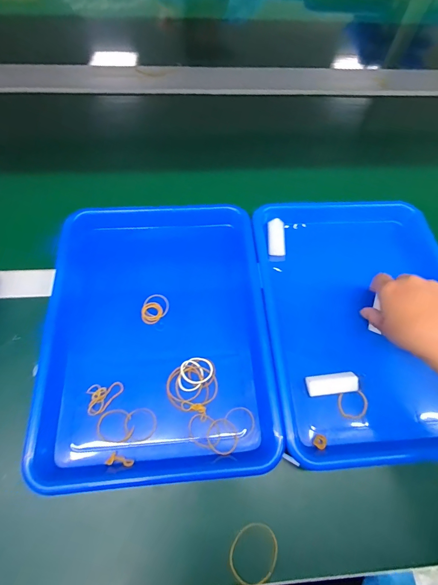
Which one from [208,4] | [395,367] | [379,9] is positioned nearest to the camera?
[395,367]

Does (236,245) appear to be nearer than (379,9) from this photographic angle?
Yes

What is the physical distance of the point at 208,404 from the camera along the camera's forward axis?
0.353 metres

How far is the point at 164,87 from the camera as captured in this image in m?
0.707

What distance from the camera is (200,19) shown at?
4.289ft

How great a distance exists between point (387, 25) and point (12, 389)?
1402 millimetres

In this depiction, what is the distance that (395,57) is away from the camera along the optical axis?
1049 mm

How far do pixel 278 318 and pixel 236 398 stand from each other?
0.359 ft

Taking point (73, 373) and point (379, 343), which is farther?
point (379, 343)

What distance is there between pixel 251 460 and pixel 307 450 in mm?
61

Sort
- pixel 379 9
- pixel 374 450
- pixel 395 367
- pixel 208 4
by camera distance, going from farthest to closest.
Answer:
pixel 208 4, pixel 379 9, pixel 395 367, pixel 374 450

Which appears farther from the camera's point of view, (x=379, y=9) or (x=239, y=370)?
(x=379, y=9)

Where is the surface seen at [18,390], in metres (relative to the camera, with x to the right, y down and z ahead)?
(-0.243, 0.119, 0.393)

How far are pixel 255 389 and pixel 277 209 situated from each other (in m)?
0.251

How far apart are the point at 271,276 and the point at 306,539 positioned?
0.316 metres

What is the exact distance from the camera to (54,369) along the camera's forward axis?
13.60 inches

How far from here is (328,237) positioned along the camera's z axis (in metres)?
0.471

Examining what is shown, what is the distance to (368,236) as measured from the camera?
0.465 meters

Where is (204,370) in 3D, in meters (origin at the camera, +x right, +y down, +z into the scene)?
(-0.016, 0.088, 0.367)

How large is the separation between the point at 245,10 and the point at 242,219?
1320mm

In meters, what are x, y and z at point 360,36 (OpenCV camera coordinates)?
(0.491, -0.886, 1.095)

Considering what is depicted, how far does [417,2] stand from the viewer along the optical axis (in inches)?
35.74

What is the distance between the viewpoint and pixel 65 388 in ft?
1.149
